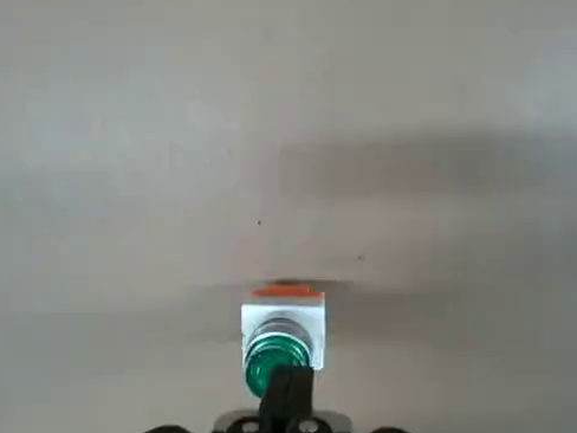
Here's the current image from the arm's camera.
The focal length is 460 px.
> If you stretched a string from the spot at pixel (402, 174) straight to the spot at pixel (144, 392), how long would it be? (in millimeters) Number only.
181
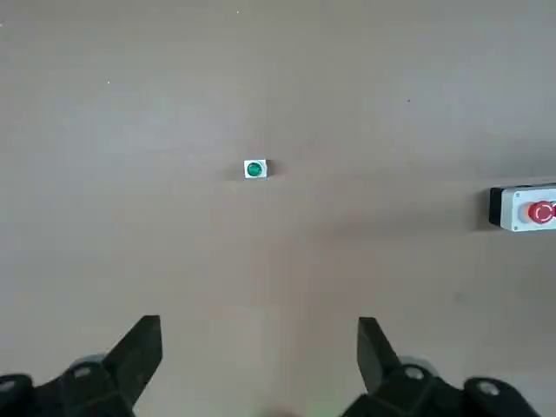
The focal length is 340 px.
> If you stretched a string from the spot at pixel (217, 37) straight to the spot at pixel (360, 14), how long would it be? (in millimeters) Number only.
248
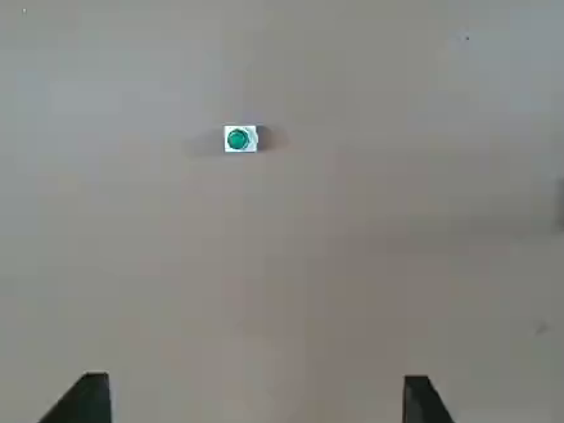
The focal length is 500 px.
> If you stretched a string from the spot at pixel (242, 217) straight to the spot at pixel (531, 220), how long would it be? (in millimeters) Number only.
371
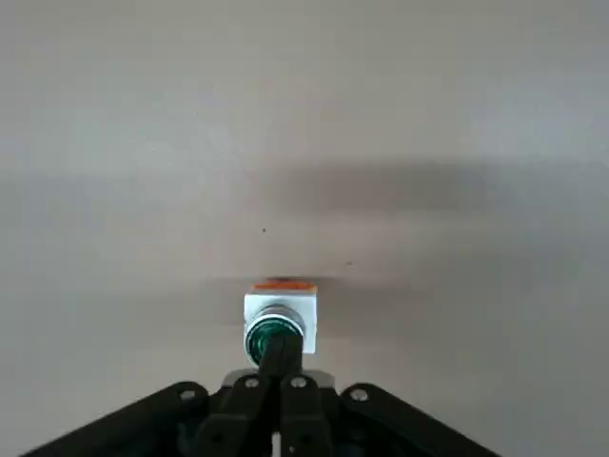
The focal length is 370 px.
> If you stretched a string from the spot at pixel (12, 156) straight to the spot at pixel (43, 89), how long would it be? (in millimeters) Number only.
43
